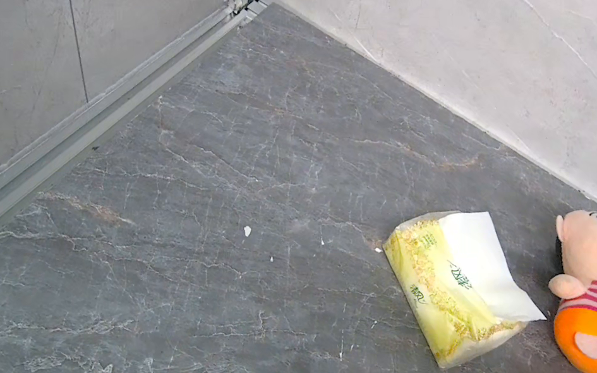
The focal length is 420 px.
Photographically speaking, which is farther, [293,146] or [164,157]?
[293,146]

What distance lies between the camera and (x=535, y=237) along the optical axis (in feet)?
1.59

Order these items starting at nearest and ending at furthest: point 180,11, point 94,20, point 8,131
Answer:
point 8,131 < point 94,20 < point 180,11

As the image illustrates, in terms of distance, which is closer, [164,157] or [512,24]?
[164,157]

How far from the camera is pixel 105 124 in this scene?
1.454 feet

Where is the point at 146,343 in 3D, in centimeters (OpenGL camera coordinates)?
(-10.9, -10.9, -32.1)

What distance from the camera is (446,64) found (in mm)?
584

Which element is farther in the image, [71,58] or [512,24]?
[512,24]

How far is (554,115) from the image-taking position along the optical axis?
55.5 centimetres

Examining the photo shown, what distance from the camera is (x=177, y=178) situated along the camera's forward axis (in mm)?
416

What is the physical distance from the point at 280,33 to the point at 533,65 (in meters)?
0.33

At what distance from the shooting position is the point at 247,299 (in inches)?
14.12

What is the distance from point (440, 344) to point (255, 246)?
185mm

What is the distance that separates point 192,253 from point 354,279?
0.15 metres

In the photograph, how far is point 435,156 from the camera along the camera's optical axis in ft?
1.72

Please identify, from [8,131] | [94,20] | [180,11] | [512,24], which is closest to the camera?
[8,131]

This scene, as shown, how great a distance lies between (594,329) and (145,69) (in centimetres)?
54.8

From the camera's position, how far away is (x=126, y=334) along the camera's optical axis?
12.71 inches

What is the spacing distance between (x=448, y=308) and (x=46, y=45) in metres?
0.41

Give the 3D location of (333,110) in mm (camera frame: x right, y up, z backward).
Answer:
(46, 84, -527)

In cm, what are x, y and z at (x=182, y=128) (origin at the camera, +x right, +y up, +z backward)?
(-11.1, 5.2, -45.4)

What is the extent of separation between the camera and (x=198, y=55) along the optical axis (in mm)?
528

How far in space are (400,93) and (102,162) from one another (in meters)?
0.37
